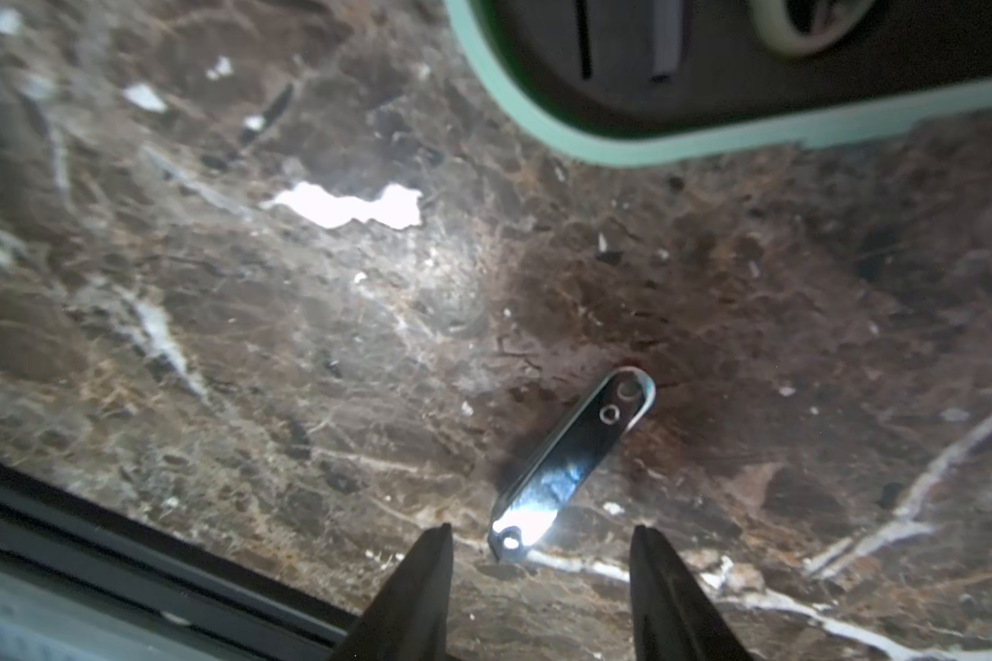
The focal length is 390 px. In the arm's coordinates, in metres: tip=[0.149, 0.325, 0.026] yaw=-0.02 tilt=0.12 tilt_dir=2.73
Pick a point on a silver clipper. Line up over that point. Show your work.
Silver clipper: pixel (575, 457)
Where the gripper would land: (543, 528)
Error right in the image ≈ 0.008 m
Error up in the image ≈ 0.019 m
Image right, in the arm's axes = (cos(yaw), sin(yaw)) = (cos(-0.02), sin(-0.02)) = (1.000, -0.020)
Image up, in the arm's axes = (-sin(yaw), cos(yaw)) = (0.020, 1.000)
Move = error right × image right + error up × image up = 0.008 × (1.000, -0.020) + 0.019 × (0.020, 1.000) = (0.008, 0.019) m
New position = tip + move = (0.149, 0.325) + (0.008, 0.019) = (0.157, 0.344) m
Length of the move = √(0.008² + 0.019²) = 0.021 m
Lined up before moving (within 0.02 m)? 0.021 ≥ 0.02, so no
